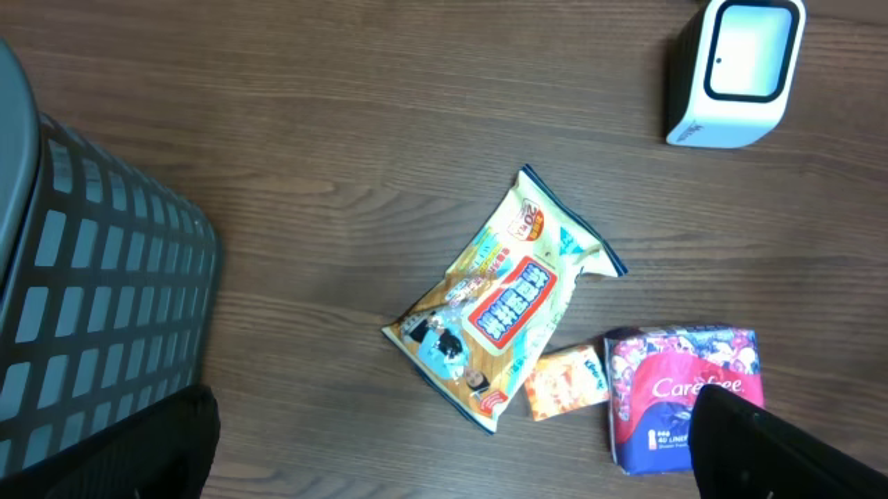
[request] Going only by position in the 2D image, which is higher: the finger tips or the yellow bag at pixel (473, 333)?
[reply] The yellow bag at pixel (473, 333).
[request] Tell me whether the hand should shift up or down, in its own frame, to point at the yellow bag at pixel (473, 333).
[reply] Down.
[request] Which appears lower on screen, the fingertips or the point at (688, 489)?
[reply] The point at (688, 489).
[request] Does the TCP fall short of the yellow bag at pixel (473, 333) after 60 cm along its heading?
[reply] No.
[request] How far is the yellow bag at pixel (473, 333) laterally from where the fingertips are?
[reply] 2.5 cm to the right.
